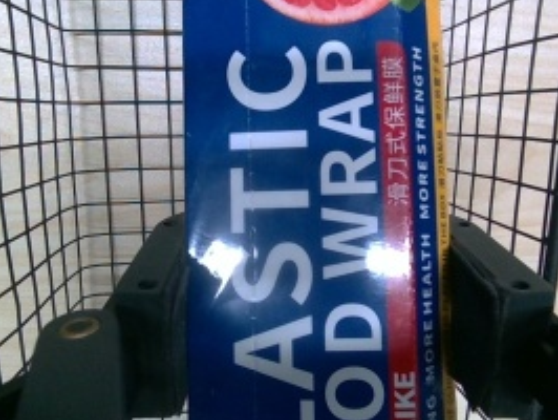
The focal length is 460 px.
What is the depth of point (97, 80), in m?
0.174
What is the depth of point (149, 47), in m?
0.174
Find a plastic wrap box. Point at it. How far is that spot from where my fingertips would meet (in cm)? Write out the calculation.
Where the fingertips would meet: pixel (305, 246), depth ~ 11.4 cm
Plastic wrap box: pixel (315, 175), depth ~ 7.9 cm
Ahead = object depth - fingertip depth = 7.9 - 11.4 = -3.5 cm
Right of the fingertips ~ -0.1 cm
Down from the fingertips ~ -1.5 cm
Straight-line distance = sqrt(ahead**2 + right**2 + down**2) = sqrt((-3.5)**2 + (-0.1)**2 + (-1.5)**2) = 3.8 cm
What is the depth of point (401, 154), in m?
0.079
